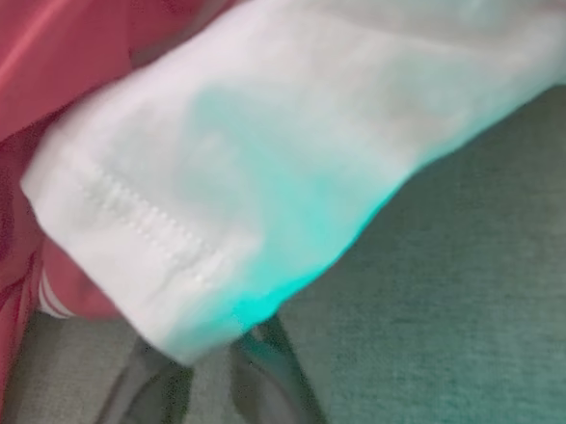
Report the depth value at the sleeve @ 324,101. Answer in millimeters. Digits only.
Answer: 84
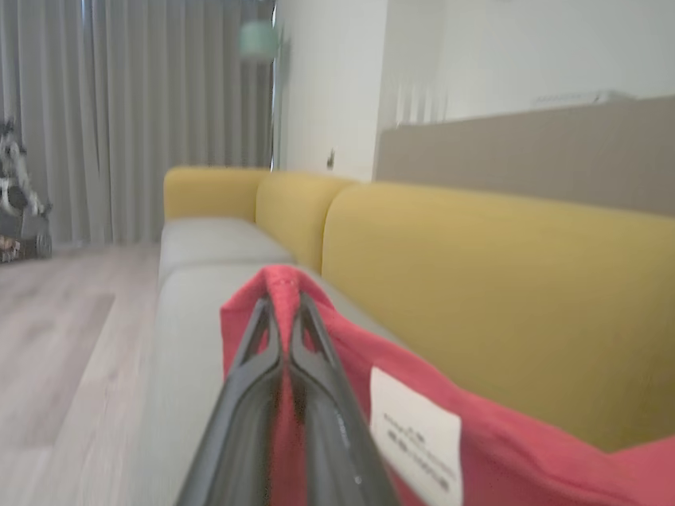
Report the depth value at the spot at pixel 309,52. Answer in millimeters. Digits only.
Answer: 2580
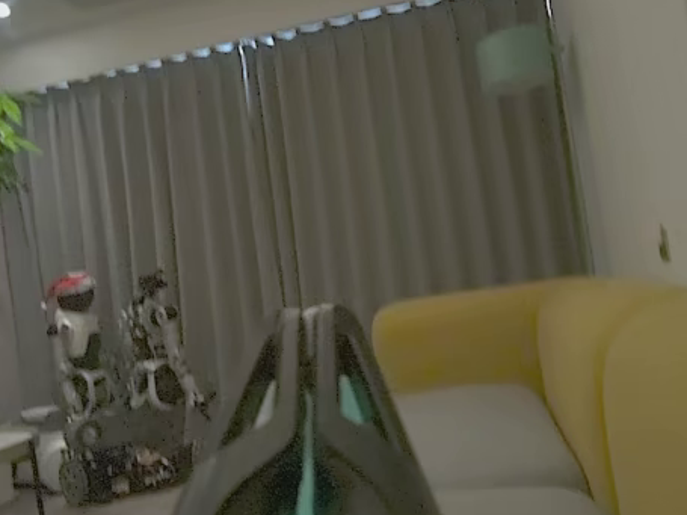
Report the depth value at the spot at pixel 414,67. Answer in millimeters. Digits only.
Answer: 3738
